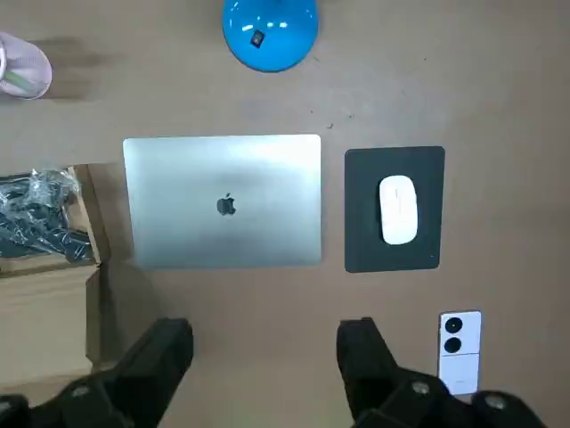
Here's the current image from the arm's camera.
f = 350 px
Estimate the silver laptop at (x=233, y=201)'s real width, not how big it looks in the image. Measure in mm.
It's about 210 millimeters across.
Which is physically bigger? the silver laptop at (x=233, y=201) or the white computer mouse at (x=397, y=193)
Looks like the silver laptop.
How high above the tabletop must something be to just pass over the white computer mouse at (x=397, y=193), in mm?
It reaches 25 millimeters.
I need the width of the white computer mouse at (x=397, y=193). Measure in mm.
About 56 millimeters, judging by the image.
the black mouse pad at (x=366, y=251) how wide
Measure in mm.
My estimate is 161 millimeters.
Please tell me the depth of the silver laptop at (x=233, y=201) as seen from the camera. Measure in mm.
It's 555 millimeters away.
